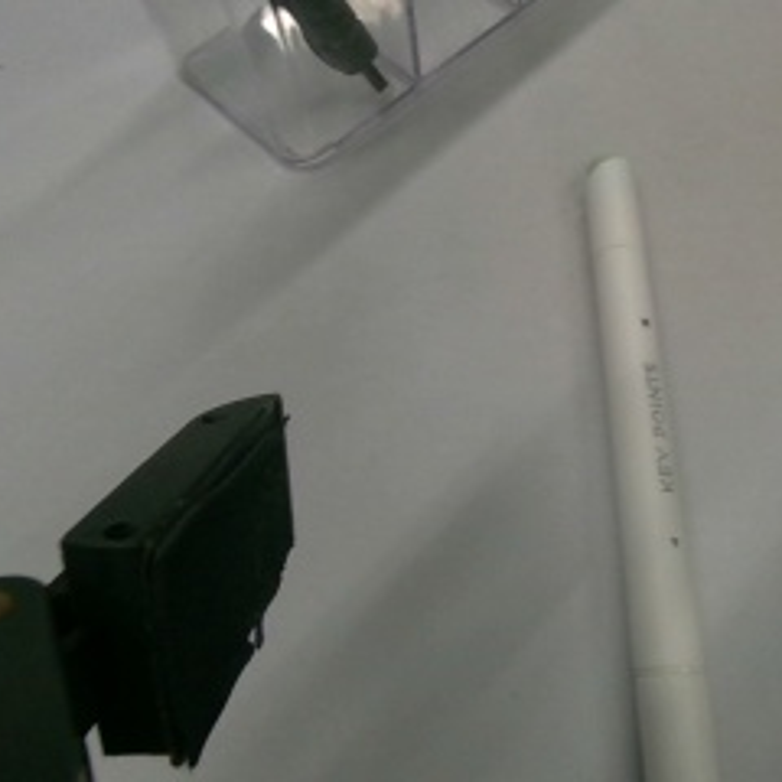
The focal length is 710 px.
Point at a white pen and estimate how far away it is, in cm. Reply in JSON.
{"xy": [646, 474], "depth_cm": 14.0}
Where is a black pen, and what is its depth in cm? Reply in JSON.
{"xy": [343, 37], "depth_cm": 17.5}
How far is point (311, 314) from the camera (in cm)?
16.9
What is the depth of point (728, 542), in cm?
14.6
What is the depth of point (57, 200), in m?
0.18
